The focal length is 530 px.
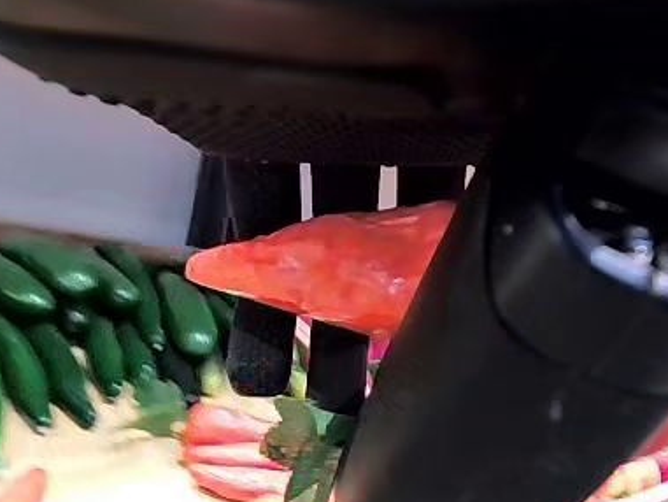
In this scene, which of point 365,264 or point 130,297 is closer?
point 365,264

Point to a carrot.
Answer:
[384,265]

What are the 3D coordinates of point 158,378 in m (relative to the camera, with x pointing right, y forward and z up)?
(-0.170, 0.535, -0.126)

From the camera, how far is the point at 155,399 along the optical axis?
50.6 centimetres

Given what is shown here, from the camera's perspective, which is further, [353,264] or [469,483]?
[353,264]

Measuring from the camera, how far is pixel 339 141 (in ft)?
0.27

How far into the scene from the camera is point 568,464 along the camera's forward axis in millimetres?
56

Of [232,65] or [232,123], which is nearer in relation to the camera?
[232,65]

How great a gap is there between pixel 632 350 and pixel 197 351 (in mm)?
541

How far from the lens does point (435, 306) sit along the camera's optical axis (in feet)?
0.19

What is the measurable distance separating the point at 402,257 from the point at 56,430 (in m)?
0.45

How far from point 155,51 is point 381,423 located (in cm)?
5.0

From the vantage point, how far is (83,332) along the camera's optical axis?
54.9 cm

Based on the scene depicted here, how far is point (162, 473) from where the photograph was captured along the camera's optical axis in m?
0.42

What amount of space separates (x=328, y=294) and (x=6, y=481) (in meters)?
0.37

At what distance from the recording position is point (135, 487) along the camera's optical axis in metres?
0.40

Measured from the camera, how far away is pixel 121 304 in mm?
580

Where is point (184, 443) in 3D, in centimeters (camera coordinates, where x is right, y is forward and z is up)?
(-12.6, 46.0, -16.5)
